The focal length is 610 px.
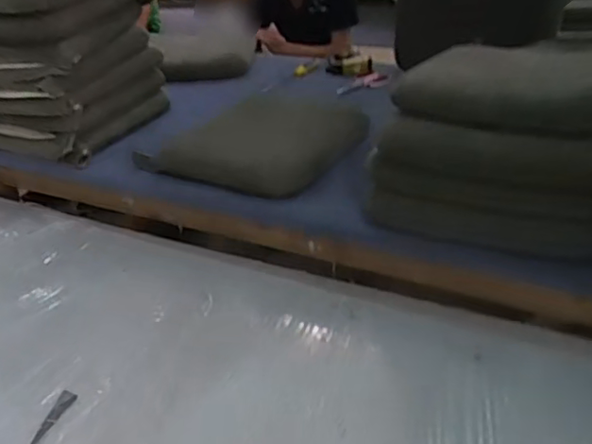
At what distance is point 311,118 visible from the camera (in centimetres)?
155.9

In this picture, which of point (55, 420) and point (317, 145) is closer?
point (55, 420)

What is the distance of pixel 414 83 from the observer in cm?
115.3

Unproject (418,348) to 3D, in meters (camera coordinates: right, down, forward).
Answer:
(0.221, 0.230, 1.113)

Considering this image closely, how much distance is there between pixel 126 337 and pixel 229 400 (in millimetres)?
265

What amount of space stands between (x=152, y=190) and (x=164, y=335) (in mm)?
468

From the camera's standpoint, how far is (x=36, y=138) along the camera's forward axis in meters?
1.563

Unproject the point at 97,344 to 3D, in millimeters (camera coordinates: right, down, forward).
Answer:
(-381, 235, 1123)

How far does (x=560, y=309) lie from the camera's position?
111.8 cm

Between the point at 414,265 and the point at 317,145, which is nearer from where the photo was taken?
the point at 414,265

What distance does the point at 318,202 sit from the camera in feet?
4.238

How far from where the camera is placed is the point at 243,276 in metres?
1.277

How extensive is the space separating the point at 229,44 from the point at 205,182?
98.2 centimetres

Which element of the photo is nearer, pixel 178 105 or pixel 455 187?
pixel 455 187

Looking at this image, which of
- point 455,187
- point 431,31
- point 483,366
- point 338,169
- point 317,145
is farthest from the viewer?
point 431,31

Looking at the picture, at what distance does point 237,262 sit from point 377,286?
30.7cm

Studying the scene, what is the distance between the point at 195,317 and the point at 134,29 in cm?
85.5

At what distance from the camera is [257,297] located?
1.219 m

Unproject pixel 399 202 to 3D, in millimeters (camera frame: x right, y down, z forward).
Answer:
(201, -36, 1221)

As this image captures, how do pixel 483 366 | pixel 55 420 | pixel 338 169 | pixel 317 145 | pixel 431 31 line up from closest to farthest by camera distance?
pixel 55 420
pixel 483 366
pixel 338 169
pixel 317 145
pixel 431 31

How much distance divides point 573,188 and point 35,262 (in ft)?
3.707

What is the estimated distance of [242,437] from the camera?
930mm

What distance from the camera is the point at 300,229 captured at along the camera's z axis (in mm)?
1320
